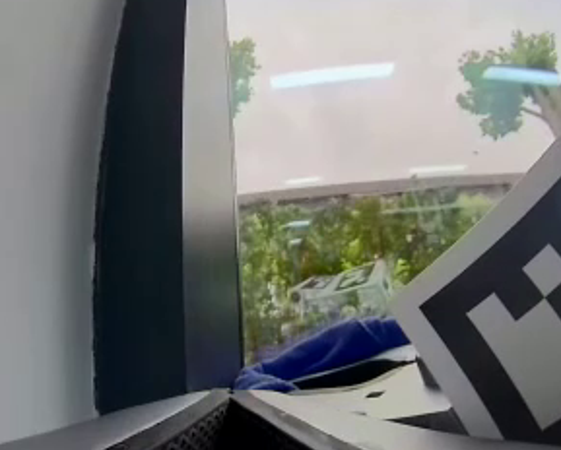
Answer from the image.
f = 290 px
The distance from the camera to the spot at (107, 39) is 13.4 cm.
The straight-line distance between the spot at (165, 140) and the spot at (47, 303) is 8.5 cm.
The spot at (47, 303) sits 8.4 cm from the camera.
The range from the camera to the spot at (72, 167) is 10.6 cm.
